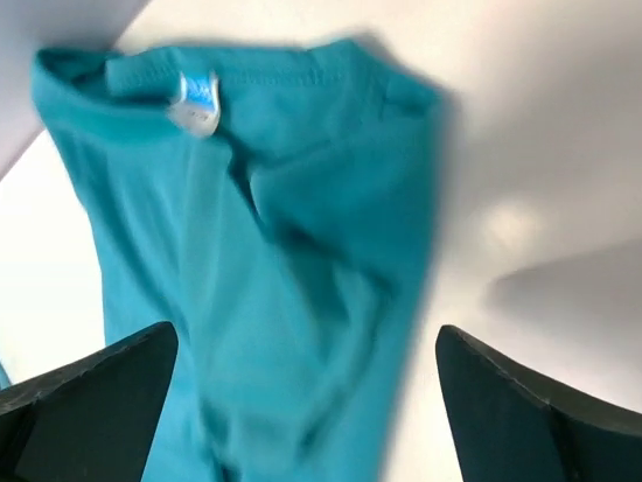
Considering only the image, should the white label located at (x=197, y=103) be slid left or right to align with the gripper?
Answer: right
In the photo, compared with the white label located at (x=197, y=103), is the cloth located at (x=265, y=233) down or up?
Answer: down
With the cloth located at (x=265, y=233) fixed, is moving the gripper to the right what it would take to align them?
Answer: no
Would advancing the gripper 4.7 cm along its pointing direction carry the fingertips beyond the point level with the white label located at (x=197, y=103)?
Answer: no
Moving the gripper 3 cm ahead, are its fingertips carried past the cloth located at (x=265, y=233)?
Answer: no
